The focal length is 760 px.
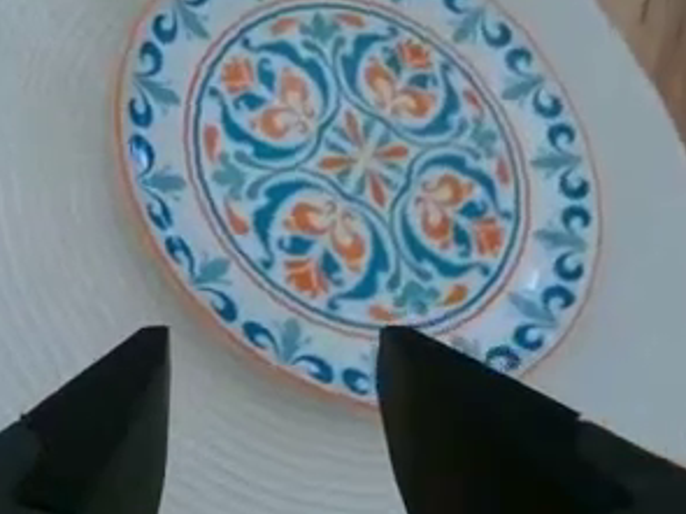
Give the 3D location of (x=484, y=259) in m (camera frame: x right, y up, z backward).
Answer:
(0.055, -0.001, -0.319)

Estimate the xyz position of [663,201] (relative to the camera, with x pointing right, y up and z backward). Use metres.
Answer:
(0.148, 0.027, -0.385)

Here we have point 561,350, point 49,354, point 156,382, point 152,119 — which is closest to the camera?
point 156,382

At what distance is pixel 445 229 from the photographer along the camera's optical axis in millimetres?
316

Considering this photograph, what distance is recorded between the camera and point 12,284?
0.238 metres

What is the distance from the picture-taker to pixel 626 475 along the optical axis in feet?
0.229

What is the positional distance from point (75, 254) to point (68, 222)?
0.49 inches

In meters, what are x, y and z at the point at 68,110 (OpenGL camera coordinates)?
(-0.102, 0.055, -0.266)

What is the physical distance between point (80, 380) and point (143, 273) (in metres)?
0.182

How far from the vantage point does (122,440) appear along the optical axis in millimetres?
70

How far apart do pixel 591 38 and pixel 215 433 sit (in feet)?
0.922

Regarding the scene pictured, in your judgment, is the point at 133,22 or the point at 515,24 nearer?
the point at 133,22

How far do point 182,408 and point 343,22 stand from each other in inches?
7.06

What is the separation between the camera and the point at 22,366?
23.1cm

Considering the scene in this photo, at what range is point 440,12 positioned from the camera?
13.70 inches

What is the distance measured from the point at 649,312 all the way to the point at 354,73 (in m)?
0.167

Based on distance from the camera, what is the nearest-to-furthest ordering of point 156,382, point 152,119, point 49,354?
1. point 156,382
2. point 49,354
3. point 152,119

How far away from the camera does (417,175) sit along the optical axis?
32.0 cm

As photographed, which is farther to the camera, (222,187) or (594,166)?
(594,166)

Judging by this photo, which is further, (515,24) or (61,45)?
(515,24)

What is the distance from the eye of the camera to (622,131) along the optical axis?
0.388m

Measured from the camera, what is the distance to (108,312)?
0.249m
